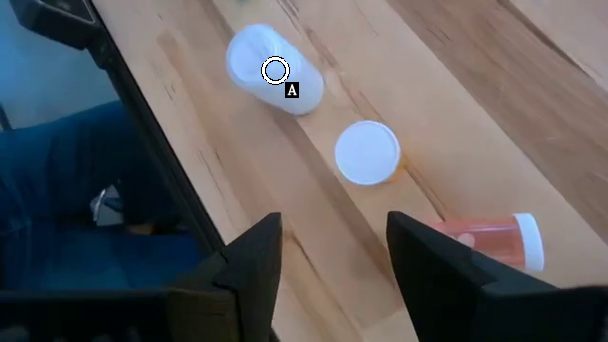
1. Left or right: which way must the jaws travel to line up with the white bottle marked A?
left
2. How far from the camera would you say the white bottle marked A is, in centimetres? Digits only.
14.4
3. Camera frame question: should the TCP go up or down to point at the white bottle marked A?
up
